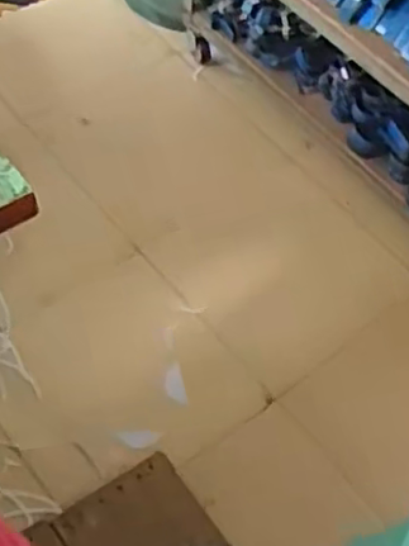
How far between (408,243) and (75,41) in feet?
3.46

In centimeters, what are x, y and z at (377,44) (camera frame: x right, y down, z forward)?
(39.0, -50.9, 177.3)

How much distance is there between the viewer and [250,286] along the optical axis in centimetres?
185.5

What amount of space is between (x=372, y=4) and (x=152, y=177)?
66.2 centimetres

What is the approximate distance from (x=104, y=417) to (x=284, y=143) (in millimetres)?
855

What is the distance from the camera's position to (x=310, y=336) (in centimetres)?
179.1

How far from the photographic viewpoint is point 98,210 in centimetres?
194.0

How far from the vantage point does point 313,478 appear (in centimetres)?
161.0

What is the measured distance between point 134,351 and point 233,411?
0.847 ft

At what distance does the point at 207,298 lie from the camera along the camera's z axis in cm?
183.1

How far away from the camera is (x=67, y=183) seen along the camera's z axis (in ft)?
6.43

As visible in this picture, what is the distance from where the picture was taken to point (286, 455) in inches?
64.40

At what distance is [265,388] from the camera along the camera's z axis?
170.1cm

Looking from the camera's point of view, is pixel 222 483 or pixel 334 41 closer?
pixel 222 483

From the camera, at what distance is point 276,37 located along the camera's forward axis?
205.3cm

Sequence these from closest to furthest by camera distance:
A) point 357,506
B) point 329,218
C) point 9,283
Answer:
1. point 357,506
2. point 9,283
3. point 329,218

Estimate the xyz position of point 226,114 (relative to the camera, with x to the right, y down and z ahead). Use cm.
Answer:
(5.9, -41.6, 209.8)

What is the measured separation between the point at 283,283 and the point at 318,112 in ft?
1.54

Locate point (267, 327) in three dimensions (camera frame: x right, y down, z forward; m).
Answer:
(0.146, 0.126, 1.795)

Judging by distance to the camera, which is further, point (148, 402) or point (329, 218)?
point (329, 218)

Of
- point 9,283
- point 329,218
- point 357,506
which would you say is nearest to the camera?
point 357,506

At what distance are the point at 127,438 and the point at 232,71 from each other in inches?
40.97

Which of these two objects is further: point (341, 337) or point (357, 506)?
point (341, 337)
